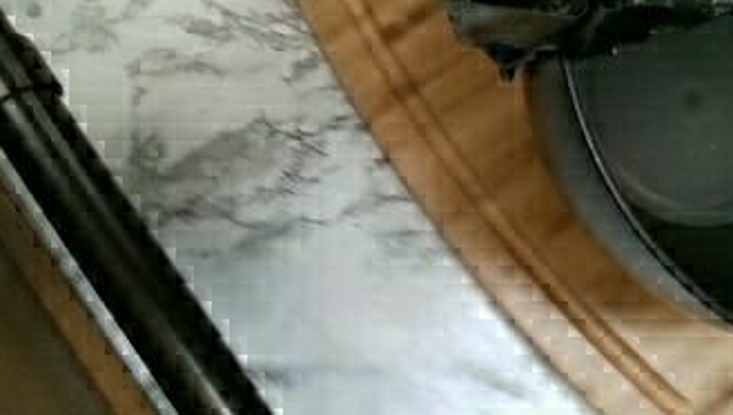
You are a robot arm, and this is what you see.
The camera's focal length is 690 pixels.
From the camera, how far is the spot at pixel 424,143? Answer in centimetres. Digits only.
27.1

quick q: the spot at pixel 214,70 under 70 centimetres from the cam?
yes

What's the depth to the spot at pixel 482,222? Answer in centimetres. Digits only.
27.0

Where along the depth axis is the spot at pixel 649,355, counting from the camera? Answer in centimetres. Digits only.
26.6

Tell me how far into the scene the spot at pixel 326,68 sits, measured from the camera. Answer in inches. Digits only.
11.5

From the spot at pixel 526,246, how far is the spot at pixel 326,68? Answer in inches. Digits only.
4.4

